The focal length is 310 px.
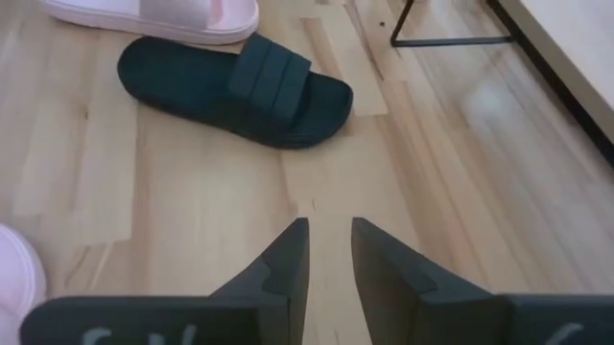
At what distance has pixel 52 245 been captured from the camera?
0.814ft

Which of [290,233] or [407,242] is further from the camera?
[407,242]

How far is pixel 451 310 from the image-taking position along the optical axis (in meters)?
0.050

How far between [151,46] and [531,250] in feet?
1.417

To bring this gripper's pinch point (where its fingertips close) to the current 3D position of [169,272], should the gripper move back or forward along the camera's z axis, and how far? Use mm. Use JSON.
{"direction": "forward", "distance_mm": 140}

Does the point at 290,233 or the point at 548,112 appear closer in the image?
the point at 290,233

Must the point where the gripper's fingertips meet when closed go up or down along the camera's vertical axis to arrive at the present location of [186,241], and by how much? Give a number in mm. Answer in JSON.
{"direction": "down", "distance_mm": 38}

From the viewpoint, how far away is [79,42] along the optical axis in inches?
14.02

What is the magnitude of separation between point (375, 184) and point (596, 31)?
0.203 meters

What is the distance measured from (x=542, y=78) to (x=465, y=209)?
26.5 centimetres

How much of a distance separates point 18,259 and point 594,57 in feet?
1.408

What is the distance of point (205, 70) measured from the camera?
31.8 centimetres

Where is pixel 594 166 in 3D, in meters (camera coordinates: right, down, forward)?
(0.340, -0.009, 0.360)

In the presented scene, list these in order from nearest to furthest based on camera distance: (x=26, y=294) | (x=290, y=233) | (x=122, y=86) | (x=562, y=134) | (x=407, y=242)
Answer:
(x=290, y=233) < (x=26, y=294) < (x=407, y=242) < (x=122, y=86) < (x=562, y=134)

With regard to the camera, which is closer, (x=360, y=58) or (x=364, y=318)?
(x=364, y=318)

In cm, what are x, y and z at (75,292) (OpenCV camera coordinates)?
(-17.4, 9.1, 23.4)

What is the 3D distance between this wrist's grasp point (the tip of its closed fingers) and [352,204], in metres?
0.193

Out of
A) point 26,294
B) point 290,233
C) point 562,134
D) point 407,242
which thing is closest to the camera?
point 290,233

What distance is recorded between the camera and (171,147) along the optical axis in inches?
11.97

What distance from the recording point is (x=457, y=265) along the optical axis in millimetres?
281

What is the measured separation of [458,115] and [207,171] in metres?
0.296

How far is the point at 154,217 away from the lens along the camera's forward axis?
0.883 feet

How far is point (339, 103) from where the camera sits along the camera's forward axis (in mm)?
326

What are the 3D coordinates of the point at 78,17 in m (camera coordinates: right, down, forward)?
(-0.265, -0.184, 0.362)

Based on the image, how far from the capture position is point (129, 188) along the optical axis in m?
0.279

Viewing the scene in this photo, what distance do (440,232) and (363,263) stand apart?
23.5cm

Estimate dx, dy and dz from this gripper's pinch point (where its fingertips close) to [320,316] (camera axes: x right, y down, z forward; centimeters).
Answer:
(0.3, 9.5, 13.8)
